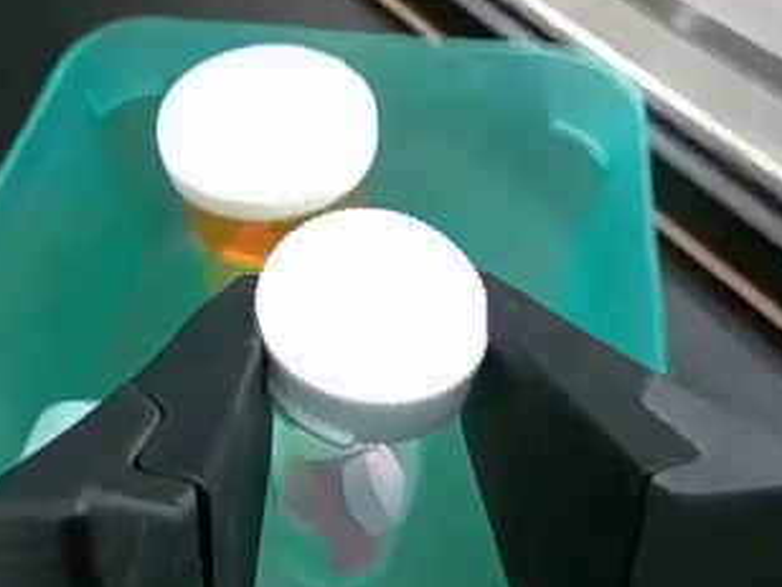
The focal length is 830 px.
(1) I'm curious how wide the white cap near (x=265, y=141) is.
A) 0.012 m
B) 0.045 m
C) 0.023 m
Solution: B
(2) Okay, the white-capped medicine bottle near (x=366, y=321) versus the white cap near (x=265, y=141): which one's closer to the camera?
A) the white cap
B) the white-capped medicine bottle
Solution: B
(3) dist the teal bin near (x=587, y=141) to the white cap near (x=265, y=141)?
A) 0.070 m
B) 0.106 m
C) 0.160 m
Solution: A
